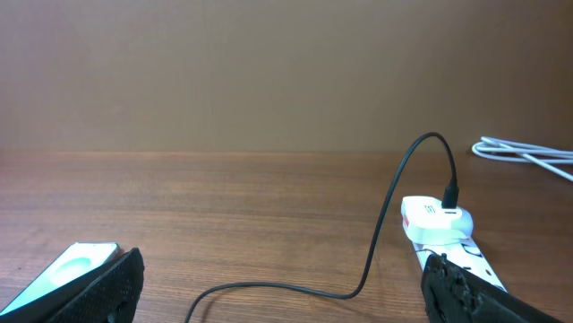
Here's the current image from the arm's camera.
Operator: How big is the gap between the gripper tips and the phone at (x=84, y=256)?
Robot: About 37.3 centimeters.
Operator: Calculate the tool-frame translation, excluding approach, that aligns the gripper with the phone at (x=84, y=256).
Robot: Left 25.0 centimeters and down 18.6 centimeters.
